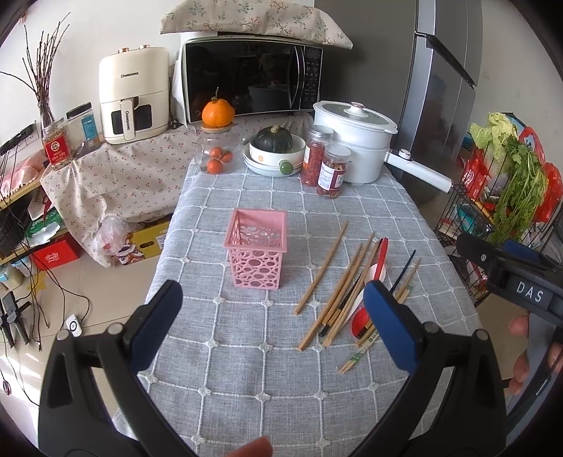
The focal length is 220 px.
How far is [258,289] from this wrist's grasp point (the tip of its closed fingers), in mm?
203

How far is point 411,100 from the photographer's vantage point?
510 millimetres

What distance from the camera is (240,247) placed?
10.04 inches

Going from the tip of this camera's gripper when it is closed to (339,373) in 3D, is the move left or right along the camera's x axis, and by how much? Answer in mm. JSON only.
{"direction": "right", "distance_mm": 88}

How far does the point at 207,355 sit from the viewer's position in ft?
0.766

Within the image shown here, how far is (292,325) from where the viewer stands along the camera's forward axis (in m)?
0.277

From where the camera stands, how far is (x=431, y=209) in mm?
1019

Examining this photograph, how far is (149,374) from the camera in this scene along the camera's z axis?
0.195m

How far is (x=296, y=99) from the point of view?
2.104 ft

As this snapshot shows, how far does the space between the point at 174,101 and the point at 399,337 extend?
29.18 inches

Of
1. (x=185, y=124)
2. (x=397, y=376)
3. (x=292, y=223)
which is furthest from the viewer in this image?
(x=185, y=124)

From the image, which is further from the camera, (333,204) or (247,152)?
(247,152)

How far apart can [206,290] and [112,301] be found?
0.538 meters

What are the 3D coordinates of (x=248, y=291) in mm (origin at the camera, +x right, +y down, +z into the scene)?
(-35, 107, 316)

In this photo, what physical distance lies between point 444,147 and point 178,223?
1150 millimetres

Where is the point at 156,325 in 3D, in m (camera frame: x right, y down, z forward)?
(-0.049, 0.045, 0.075)

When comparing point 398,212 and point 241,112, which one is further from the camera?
point 241,112

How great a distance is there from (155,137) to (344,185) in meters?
0.573

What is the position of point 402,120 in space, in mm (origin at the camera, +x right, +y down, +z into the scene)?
(441, -341, 579)

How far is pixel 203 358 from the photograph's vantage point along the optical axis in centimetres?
23.0

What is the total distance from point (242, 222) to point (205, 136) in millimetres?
308

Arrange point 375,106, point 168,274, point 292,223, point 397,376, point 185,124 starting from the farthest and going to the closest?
point 375,106 → point 185,124 → point 292,223 → point 168,274 → point 397,376

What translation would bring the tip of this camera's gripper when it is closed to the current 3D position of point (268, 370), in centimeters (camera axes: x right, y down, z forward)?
(-0.4, 15.3, 9.5)

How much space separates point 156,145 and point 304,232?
1.659ft

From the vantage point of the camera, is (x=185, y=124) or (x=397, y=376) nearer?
(x=397, y=376)

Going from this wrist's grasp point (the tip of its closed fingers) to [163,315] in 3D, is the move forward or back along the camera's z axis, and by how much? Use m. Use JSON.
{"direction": "back", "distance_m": 0.048}

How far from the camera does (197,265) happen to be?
346 mm
